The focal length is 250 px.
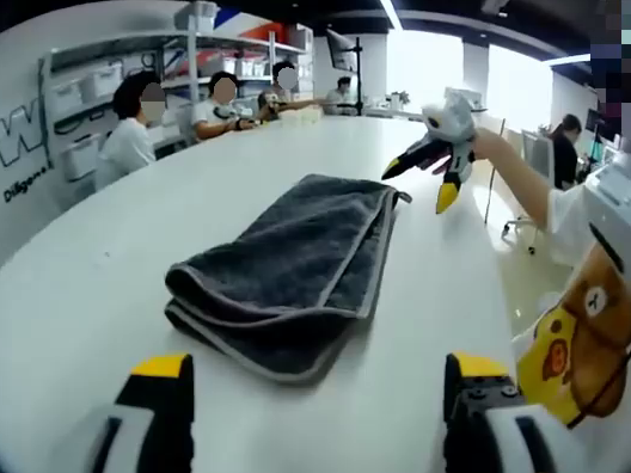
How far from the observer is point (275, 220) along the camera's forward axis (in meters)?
0.329

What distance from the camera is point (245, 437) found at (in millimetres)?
139

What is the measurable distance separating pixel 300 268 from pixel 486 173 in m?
4.052

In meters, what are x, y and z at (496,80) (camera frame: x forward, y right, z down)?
(3.650, 3.917, -3.503)

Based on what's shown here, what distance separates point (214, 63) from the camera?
2.344 meters

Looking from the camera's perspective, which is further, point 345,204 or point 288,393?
point 345,204

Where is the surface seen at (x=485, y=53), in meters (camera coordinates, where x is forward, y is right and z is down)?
(3.452, 3.673, -4.127)

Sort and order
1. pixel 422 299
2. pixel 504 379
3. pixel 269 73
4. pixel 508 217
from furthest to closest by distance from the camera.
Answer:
pixel 269 73 > pixel 508 217 > pixel 422 299 > pixel 504 379

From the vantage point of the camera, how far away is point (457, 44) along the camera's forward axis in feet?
11.927

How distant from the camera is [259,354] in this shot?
0.177 meters

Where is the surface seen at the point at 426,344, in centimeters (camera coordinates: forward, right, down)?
(20.2, 10.2, 10.1)

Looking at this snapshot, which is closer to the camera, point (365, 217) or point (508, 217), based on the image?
point (365, 217)

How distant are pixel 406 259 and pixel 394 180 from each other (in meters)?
0.287

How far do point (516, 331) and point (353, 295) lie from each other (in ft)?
4.654

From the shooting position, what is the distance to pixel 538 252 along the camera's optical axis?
1.513 m

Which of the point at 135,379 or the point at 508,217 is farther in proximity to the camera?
the point at 508,217

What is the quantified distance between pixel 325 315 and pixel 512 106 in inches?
248.61

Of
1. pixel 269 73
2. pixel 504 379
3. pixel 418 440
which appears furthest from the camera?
pixel 269 73

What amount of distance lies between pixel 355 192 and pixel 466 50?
6102mm

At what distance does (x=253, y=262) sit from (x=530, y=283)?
1.886 metres

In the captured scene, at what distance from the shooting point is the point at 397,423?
14.4 cm

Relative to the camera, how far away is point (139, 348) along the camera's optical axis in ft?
0.655

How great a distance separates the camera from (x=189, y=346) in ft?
0.686
